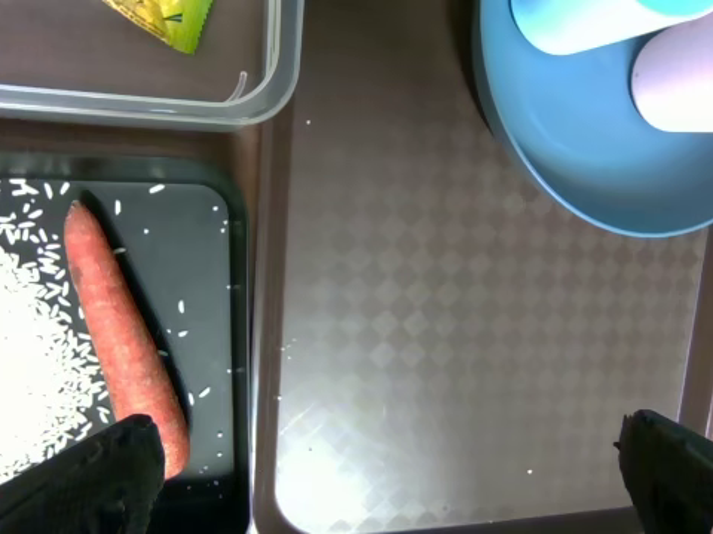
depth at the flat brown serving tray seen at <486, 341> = 28.3 cm
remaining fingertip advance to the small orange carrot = 10.4 cm
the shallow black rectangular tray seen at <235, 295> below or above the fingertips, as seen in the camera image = above
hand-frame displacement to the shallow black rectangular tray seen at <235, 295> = left by 7.6 cm / down by 4.8 cm / forward by 14.2 cm
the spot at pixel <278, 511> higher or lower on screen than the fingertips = lower
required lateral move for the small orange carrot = left
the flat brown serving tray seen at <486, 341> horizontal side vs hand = right
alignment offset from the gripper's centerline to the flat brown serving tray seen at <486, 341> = right by 5.9 cm / down by 9.2 cm
